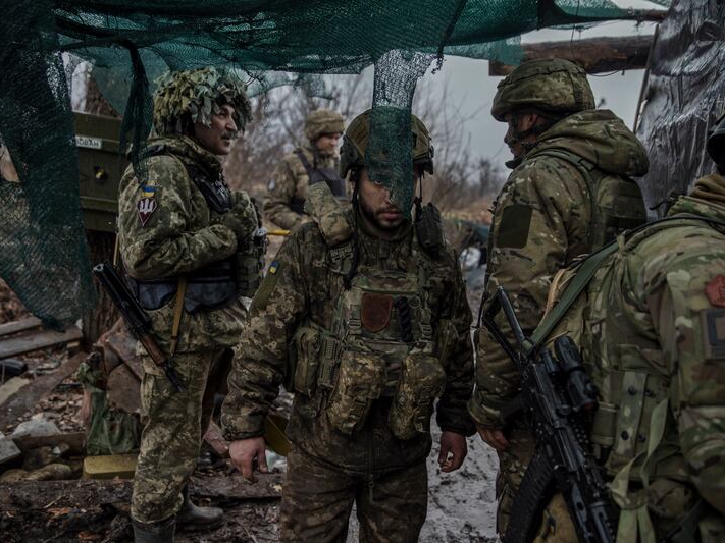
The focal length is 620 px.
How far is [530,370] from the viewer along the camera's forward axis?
1.88 m

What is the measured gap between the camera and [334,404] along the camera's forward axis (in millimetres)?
2220

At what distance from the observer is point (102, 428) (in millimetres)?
3726

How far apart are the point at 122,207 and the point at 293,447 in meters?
1.38

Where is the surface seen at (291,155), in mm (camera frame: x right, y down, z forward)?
(-710, -1156, 6131)

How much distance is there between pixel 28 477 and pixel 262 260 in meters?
1.97

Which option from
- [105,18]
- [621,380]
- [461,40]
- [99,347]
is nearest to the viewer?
[621,380]

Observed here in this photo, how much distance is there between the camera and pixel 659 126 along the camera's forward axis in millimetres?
3663

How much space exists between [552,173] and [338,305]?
957 millimetres

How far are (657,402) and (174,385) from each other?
2.19 metres

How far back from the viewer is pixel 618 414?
1605 millimetres

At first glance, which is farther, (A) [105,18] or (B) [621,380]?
(A) [105,18]

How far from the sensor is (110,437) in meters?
3.72

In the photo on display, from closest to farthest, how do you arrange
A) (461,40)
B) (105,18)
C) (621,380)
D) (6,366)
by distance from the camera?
(621,380) < (105,18) < (461,40) < (6,366)

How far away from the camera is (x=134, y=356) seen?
359 centimetres

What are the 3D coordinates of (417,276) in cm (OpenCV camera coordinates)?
(21, 2, 237)

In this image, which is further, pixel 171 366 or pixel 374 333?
pixel 171 366

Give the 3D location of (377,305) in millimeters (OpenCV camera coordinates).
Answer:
(56, 124, 2274)

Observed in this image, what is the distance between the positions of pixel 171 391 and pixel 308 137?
3.64 m

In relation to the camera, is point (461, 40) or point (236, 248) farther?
point (236, 248)

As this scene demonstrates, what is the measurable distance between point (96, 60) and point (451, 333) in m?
2.03

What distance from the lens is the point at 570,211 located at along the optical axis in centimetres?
235

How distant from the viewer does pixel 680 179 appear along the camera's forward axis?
10.7 ft
